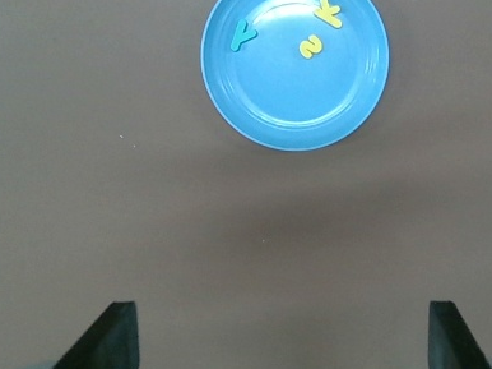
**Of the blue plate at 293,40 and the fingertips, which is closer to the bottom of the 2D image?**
The fingertips are nearer the bottom of the 2D image than the blue plate at 293,40.

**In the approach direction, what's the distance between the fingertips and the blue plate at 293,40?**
Around 15.1 in to go.

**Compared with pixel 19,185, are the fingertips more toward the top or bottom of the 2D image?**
The fingertips are nearer the bottom of the 2D image than pixel 19,185.

